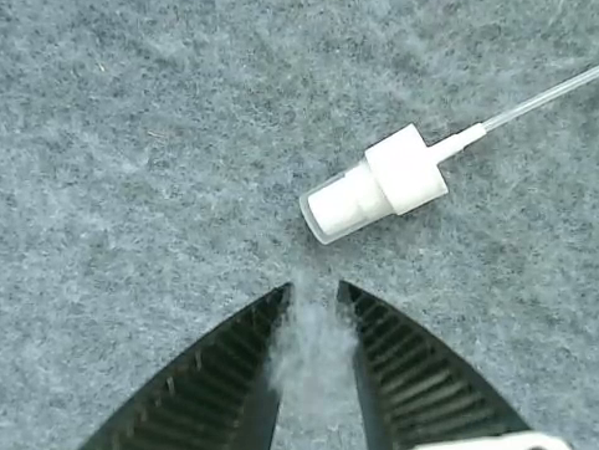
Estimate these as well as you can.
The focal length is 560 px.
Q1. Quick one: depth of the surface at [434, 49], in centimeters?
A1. 16.9 centimeters

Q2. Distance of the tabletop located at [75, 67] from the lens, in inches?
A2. 6.9 inches

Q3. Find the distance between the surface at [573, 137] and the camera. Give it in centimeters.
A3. 17.4 centimeters

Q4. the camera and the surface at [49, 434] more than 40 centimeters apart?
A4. nope

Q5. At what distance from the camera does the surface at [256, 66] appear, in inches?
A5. 6.8 inches

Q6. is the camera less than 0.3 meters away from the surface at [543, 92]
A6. yep

